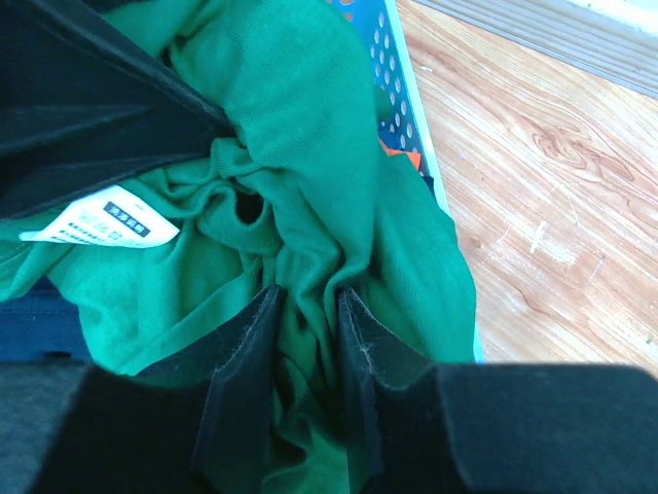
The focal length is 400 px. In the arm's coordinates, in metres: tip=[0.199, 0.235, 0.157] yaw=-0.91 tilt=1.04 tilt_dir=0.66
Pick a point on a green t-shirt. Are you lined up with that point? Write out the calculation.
Green t-shirt: at (298, 93)
Spot straight below the gripper: (308, 297)
Gap right in the image ≈ -0.002 m
Gap up in the image ≈ 0.057 m
Image right, in the arm's axes = (cos(yaw), sin(yaw)) = (cos(-0.91), sin(-0.91)) = (0.614, -0.790)
Image up, in the arm's axes = (-sin(yaw), cos(yaw)) = (0.790, 0.614)
Move = gap right × image right + gap up × image up = -0.002 × (0.614, -0.790) + 0.057 × (0.790, 0.614) = (0.044, 0.037) m
New position = tip + move = (0.199, 0.235) + (0.044, 0.037) = (0.243, 0.272) m
Length of the move = √(0.044² + 0.037²) = 0.057 m
Lined up (within 0.02 m)? 0.057 ≥ 0.02, so no
